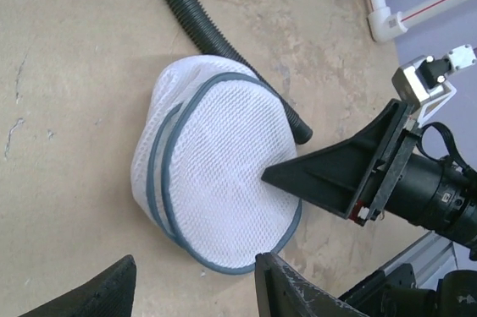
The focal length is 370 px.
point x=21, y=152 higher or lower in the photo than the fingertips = higher
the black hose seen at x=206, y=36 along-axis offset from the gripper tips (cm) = 25.0
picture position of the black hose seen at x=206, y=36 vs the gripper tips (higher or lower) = higher
